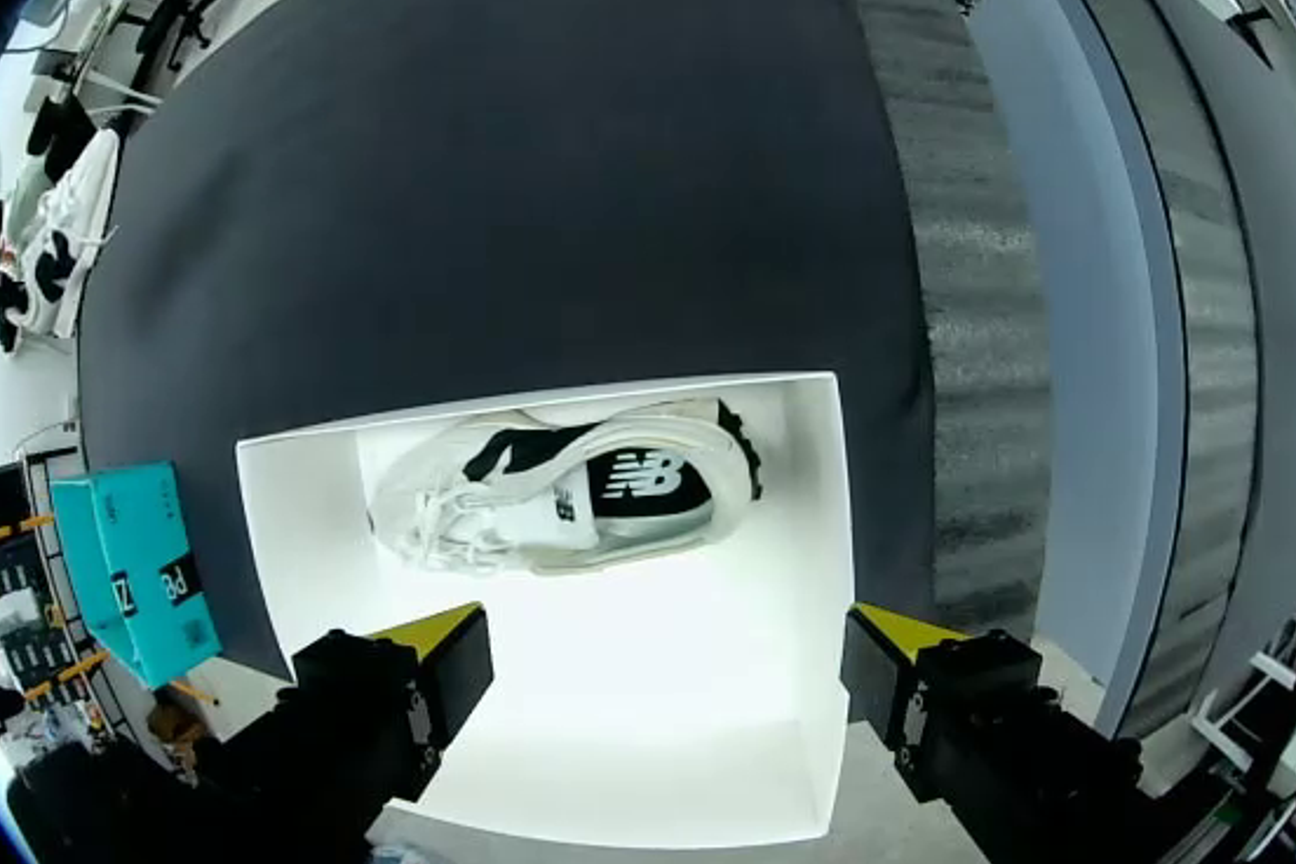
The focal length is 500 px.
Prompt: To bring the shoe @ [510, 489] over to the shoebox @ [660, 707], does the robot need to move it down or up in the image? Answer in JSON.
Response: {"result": "down"}

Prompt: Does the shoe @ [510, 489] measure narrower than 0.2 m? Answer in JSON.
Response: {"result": true}

